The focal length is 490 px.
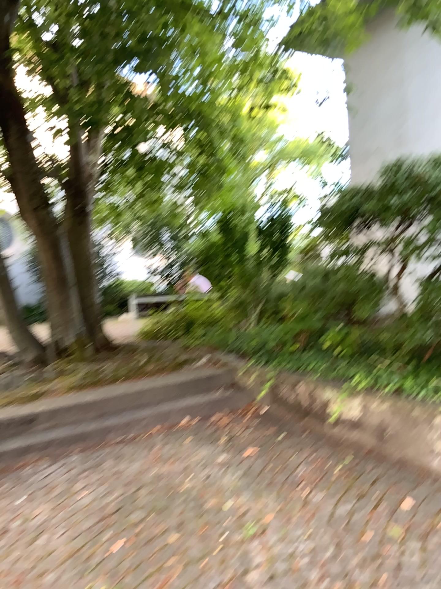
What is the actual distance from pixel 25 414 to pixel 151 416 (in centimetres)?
99

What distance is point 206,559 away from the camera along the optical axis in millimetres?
2102

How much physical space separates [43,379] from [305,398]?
247 centimetres

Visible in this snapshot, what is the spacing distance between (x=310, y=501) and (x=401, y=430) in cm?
99

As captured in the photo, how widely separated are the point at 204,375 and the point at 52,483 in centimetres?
189

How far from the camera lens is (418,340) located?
328 cm

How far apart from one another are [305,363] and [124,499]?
1.96 m

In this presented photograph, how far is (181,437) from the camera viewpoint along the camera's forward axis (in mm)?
3586

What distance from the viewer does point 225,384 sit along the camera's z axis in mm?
4637

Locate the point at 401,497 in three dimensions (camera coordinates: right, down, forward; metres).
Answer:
(0.92, 1.05, 2.46)

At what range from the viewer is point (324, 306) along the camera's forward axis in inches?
183

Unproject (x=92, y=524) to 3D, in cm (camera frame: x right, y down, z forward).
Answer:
(-65, 121, 249)

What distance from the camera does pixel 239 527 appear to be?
2.32 metres

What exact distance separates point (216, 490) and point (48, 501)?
0.97m

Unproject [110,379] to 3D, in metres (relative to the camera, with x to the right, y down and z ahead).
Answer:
(-1.03, 0.86, 4.60)

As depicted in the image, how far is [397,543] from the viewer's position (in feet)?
6.82

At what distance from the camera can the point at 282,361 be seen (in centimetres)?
432

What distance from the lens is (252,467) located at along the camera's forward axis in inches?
117
